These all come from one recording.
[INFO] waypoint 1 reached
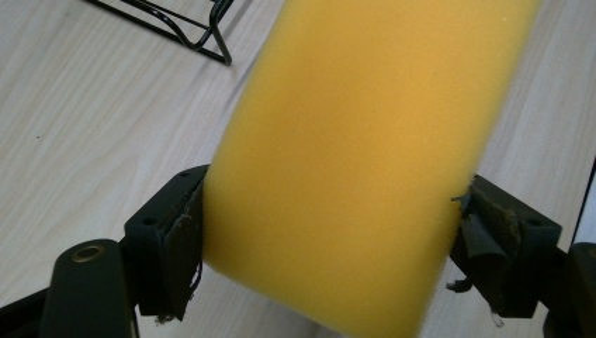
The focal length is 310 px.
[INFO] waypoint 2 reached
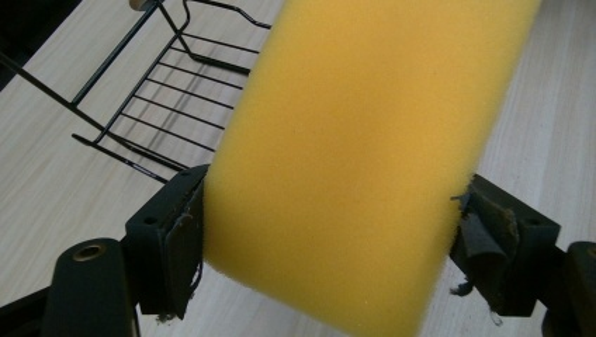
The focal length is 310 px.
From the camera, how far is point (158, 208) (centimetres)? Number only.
7.2
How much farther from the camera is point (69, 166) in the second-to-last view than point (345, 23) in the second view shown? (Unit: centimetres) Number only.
10.4
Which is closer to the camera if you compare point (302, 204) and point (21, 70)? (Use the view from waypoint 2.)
point (302, 204)
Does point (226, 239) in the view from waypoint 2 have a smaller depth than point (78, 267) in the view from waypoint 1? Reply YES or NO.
NO
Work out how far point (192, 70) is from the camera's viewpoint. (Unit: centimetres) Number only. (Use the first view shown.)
19.7
